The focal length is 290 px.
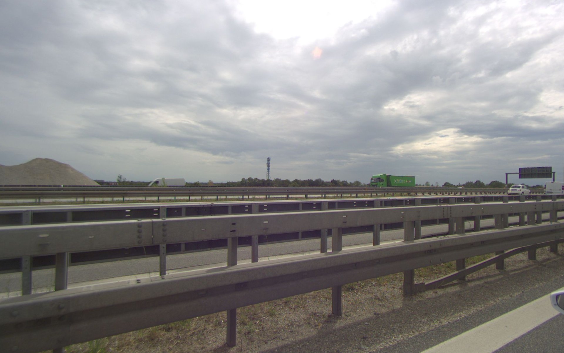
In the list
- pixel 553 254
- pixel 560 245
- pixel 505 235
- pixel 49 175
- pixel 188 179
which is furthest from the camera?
pixel 49 175

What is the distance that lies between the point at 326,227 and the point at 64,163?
8375cm

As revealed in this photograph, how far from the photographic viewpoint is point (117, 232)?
792 cm

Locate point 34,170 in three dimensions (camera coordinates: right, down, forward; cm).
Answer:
(-5491, -182, 6360)

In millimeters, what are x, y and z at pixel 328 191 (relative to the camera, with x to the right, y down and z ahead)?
(4049, 1085, 26286)

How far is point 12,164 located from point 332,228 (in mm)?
84853

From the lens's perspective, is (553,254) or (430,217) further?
(553,254)

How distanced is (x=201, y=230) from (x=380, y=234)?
16.8 feet

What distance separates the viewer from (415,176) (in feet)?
233

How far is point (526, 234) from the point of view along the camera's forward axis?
17.1 ft

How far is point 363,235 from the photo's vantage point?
8051mm

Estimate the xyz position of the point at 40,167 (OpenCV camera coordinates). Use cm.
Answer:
(-5419, -229, 6448)

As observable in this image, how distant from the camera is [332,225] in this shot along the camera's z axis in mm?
3186

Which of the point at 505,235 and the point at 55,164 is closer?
the point at 505,235

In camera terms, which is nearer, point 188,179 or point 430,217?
point 430,217

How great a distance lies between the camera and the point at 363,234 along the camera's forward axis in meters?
8.13

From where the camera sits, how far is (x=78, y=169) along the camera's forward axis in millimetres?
70346

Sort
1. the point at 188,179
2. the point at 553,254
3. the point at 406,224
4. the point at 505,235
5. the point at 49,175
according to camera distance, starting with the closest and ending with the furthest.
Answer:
the point at 406,224 → the point at 505,235 → the point at 553,254 → the point at 188,179 → the point at 49,175

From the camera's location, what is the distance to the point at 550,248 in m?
6.62

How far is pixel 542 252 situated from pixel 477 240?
11.1 ft

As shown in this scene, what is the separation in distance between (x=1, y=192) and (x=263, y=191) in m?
15.1

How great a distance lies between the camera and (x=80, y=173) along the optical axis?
69.1 meters

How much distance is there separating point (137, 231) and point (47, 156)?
79.6m
